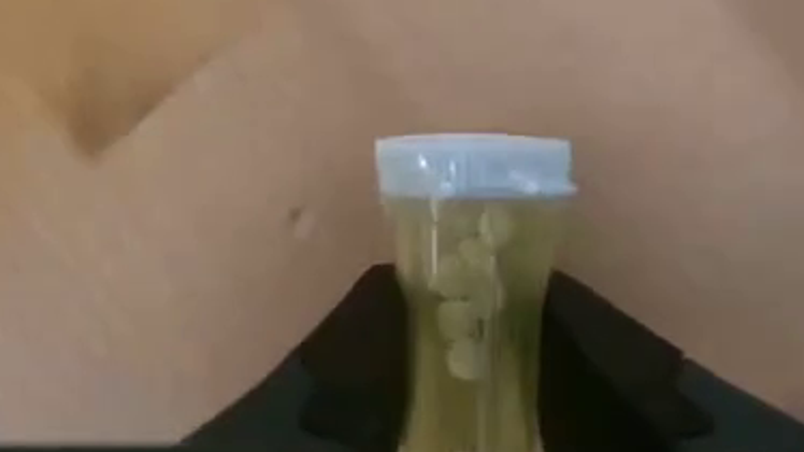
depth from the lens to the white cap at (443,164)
I'd estimate 0.095 m.

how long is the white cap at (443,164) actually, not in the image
I make the white cap at (443,164) about 0.026 m.

